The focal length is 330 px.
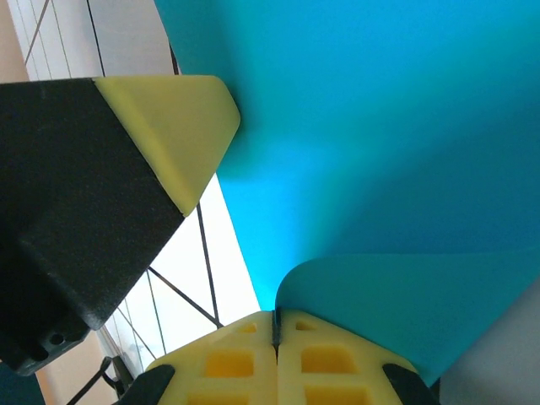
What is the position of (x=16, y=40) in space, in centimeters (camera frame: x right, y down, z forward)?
(-38.5, -25.2, 50.2)

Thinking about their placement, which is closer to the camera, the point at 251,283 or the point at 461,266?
the point at 461,266

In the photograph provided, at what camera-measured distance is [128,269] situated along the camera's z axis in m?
0.076

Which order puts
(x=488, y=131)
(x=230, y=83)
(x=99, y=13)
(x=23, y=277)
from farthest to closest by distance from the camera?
1. (x=99, y=13)
2. (x=230, y=83)
3. (x=23, y=277)
4. (x=488, y=131)

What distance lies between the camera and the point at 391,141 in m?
0.065

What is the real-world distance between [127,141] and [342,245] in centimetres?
5.5

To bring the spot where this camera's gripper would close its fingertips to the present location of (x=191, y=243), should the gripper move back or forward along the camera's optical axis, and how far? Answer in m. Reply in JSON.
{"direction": "forward", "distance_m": 0.064}

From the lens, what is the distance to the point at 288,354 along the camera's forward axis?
66 millimetres

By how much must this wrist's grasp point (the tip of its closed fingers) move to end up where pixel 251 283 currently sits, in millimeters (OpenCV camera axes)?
(-9, -6, 30)

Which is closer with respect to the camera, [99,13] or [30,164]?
[30,164]

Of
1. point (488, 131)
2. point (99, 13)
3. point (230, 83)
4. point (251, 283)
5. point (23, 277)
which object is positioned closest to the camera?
point (488, 131)

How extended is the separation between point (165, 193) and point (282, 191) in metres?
0.034

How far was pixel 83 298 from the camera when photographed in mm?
73

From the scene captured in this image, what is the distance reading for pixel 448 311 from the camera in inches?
2.44

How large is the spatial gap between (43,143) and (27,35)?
0.457 meters

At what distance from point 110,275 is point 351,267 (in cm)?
5.5

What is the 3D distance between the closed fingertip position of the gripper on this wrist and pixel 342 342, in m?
0.027

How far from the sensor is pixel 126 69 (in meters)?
0.168

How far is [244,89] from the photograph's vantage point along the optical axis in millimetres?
97

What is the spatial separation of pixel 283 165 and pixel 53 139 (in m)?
0.054

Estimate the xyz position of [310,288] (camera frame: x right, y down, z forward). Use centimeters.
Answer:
(1.0, 2.1, 8.6)

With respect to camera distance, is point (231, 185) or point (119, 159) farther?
point (231, 185)

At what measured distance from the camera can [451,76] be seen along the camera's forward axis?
5.4 centimetres

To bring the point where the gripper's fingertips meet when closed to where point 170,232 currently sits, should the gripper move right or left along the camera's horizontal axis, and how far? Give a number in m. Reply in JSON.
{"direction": "left", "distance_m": 0.026}

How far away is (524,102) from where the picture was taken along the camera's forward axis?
48mm

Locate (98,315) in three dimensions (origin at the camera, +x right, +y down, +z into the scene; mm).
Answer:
(-40, 25, 76)

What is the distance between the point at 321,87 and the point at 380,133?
18 mm
